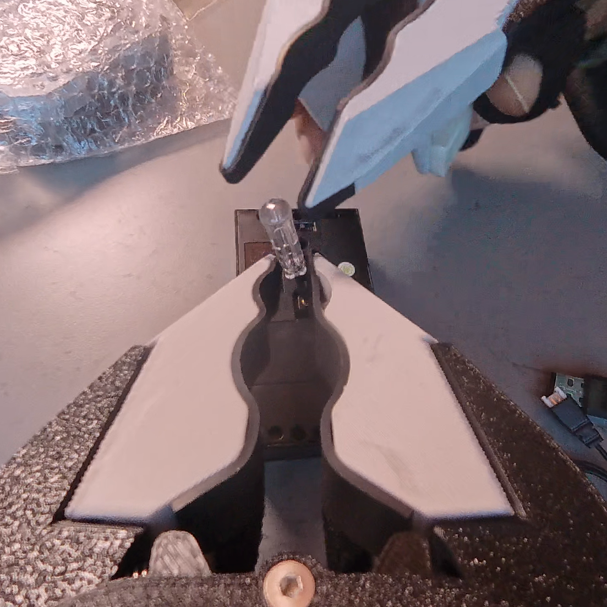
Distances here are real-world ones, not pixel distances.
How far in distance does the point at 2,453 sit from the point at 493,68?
20.2 cm

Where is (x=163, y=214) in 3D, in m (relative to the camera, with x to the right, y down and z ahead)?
(-0.071, -0.044, 0.221)

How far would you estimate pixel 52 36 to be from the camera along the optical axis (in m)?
0.22

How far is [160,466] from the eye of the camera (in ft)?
0.23

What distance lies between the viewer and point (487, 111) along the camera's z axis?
0.16 meters

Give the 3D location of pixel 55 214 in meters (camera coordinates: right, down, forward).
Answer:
(-0.121, -0.043, 0.214)

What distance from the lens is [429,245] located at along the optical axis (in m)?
0.23

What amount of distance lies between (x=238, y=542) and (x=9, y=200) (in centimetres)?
19.1

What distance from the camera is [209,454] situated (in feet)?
0.24

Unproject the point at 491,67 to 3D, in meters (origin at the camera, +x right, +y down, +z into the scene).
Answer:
(0.048, -0.061, 0.116)

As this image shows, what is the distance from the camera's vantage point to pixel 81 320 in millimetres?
189

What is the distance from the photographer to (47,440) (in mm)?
74

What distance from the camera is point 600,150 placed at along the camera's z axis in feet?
0.90

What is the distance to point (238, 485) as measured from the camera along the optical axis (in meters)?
0.07

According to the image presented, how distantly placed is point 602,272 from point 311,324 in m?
0.16
